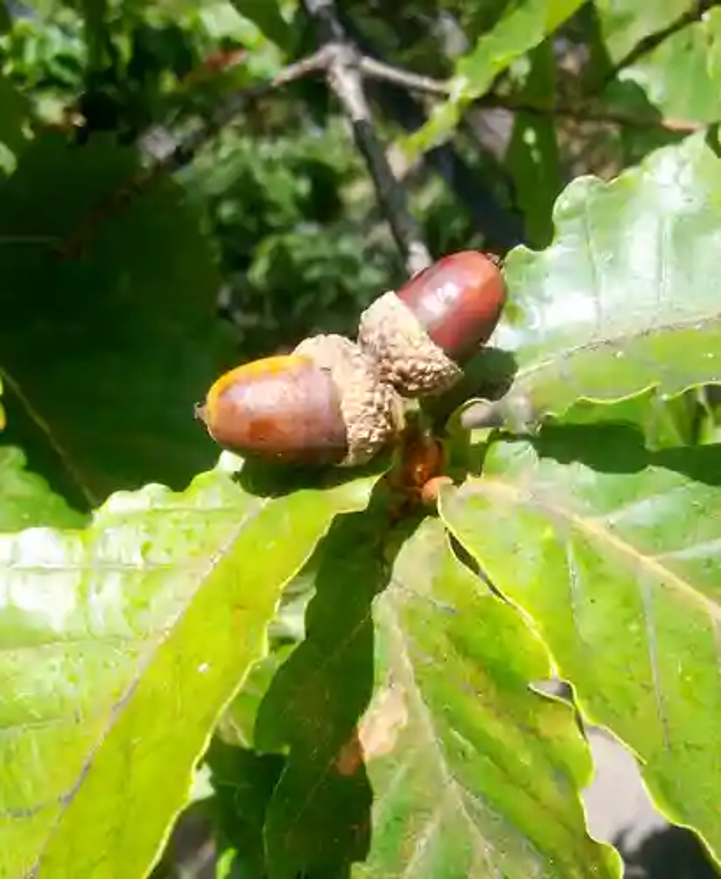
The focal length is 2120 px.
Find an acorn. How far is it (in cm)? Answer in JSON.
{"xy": [305, 406], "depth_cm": 23.7}
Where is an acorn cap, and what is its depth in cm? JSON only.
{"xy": [357, 396], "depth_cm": 23.9}
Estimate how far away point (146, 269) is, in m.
0.337
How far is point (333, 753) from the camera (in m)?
0.249
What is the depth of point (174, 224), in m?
0.341
